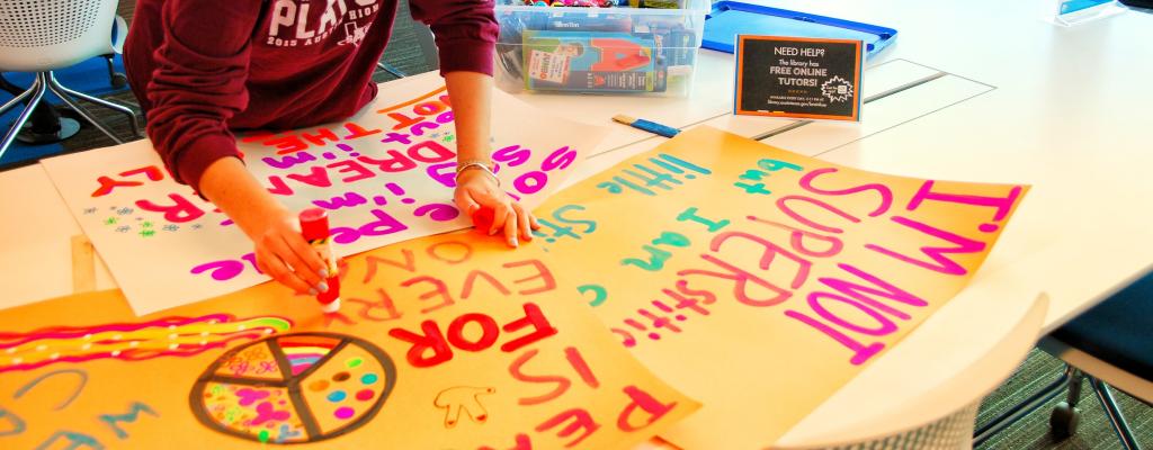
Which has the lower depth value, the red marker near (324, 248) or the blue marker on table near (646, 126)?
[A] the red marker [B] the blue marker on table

[A] the red marker

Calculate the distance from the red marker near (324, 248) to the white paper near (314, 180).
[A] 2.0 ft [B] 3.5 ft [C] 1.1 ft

[C] 1.1 ft

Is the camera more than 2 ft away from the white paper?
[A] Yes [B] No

[A] Yes

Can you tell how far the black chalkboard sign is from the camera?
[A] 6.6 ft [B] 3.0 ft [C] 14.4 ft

[A] 6.6 ft

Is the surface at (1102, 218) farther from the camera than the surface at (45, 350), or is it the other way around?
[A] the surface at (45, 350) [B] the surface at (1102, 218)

[B] the surface at (1102, 218)

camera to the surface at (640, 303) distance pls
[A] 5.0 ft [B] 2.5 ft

[A] 5.0 ft

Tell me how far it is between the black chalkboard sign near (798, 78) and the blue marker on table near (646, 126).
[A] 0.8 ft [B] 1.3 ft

[A] 0.8 ft

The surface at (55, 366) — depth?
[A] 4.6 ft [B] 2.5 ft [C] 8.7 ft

[A] 4.6 ft

